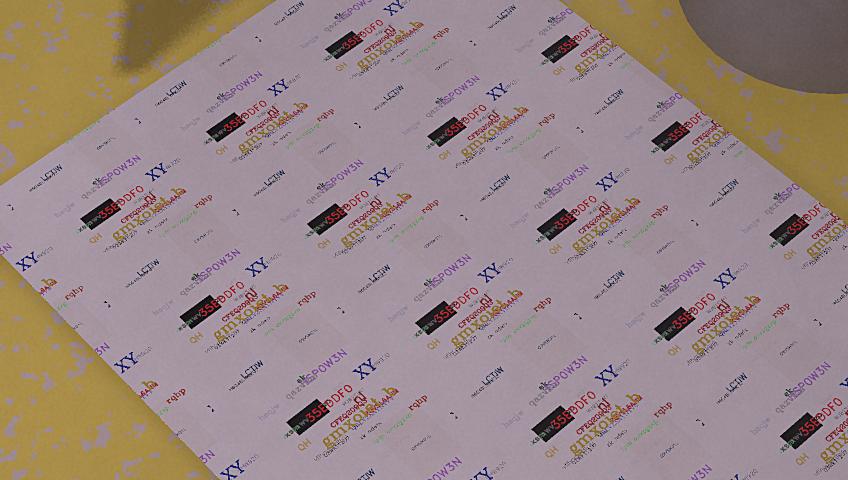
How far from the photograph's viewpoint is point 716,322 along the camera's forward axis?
0.663 meters

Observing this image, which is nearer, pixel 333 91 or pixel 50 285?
pixel 50 285

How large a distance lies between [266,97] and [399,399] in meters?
0.131

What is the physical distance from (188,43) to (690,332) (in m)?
0.211

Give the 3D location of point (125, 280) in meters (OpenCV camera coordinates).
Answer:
(-0.097, 0.013, 0.680)

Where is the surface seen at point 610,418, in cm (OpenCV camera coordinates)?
(5.7, 5.5, 64.4)

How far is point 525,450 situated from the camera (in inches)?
25.12

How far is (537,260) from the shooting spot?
67.9 centimetres

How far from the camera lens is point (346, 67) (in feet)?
2.392

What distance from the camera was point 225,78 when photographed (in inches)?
28.67

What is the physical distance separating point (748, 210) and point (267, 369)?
6.56 inches

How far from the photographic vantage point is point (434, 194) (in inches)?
27.40

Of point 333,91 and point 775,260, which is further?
point 333,91

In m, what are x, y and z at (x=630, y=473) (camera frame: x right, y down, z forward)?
(0.062, 0.071, 0.632)

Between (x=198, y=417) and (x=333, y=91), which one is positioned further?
(x=333, y=91)

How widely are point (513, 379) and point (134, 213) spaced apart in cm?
14.1

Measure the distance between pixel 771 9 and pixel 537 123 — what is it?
0.285 feet

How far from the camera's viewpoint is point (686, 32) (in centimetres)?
73.7

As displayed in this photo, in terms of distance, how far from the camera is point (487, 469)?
63.5cm

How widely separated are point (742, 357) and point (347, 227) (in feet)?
0.446

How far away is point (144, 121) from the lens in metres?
0.718
